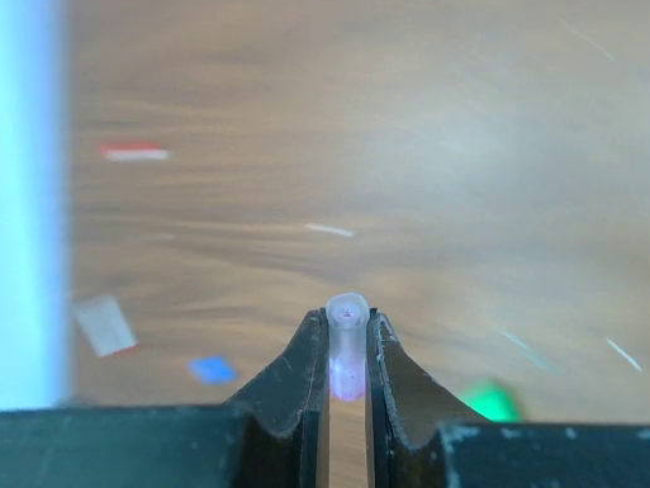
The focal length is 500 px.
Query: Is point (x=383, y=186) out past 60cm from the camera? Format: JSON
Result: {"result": false}
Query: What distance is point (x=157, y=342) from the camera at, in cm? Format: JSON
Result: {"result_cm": 55.6}
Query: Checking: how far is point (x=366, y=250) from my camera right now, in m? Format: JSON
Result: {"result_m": 0.377}
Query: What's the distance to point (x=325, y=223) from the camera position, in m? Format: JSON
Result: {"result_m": 0.401}
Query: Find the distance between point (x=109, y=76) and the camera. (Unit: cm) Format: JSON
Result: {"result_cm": 59.7}
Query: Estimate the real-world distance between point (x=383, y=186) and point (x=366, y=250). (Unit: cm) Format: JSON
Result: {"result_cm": 4.9}
